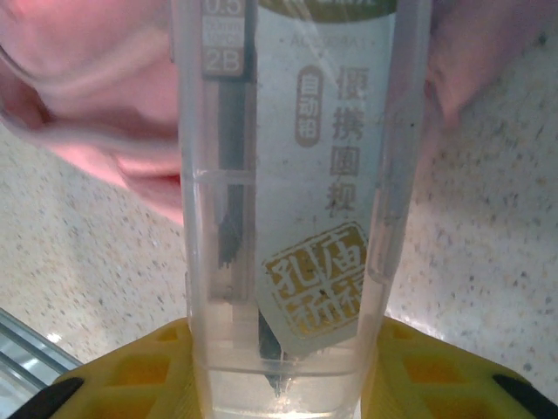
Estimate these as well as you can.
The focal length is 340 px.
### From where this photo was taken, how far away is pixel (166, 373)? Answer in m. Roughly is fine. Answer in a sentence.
The range from the camera to pixel (166, 373) is 0.07m.

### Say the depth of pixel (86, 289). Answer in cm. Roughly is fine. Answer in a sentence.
Measured from the camera, pixel (86, 289) is 27cm away.

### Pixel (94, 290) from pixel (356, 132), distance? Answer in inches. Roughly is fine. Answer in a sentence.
The segment joining pixel (94, 290) and pixel (356, 132) has a length of 10in.

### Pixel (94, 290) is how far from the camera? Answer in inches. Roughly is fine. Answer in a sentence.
From where the picture was taken, pixel (94, 290) is about 10in away.

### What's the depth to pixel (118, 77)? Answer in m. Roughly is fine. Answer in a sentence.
The estimated depth of pixel (118, 77) from the camera is 0.15m.

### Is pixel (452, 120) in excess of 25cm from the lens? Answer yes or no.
no

